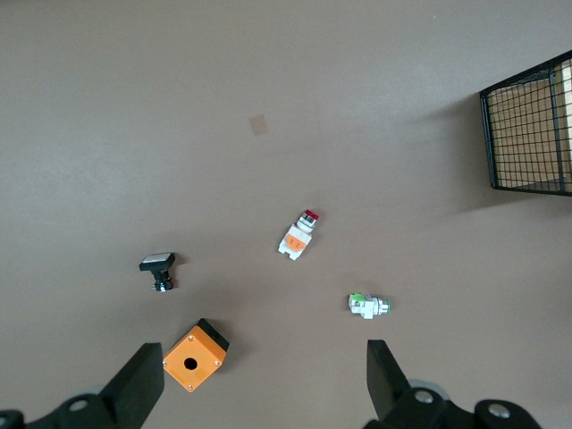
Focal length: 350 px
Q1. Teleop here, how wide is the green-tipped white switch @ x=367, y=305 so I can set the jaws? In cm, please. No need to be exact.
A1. 4 cm

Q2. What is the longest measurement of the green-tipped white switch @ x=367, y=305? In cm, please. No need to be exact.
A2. 7 cm

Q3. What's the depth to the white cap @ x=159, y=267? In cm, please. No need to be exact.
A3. 57 cm

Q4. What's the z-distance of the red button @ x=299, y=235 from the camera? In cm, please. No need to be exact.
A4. 56 cm

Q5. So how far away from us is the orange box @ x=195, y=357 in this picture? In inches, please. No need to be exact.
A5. 22 in

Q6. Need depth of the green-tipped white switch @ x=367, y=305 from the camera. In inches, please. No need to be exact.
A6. 22 in

